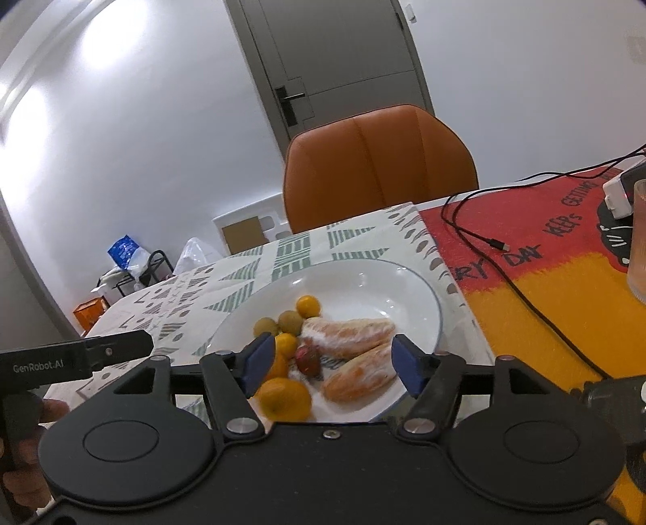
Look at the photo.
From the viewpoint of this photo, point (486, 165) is 1124 mm away.
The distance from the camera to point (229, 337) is 276 mm.
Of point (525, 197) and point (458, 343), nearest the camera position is point (458, 343).
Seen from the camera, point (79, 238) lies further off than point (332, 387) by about 1516 mm.
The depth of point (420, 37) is 1151 mm.
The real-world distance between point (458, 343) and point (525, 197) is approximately 330 mm.
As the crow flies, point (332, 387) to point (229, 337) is 125 mm.
